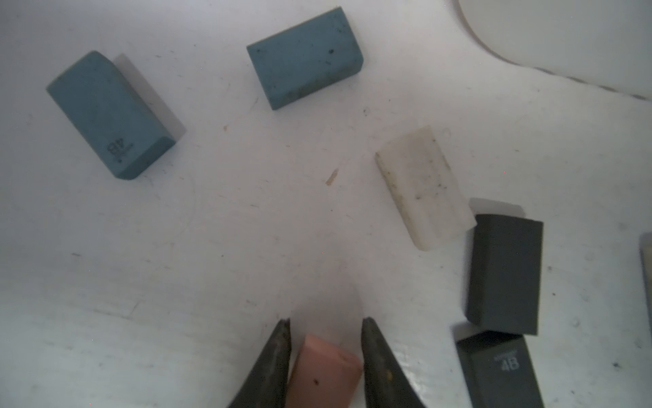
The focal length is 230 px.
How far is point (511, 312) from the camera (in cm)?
9.2
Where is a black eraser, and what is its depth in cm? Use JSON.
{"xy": [508, 238], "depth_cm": 9.4}
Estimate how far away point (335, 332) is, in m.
0.10
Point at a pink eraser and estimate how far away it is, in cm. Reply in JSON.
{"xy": [327, 373], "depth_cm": 8.6}
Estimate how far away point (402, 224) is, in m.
0.10
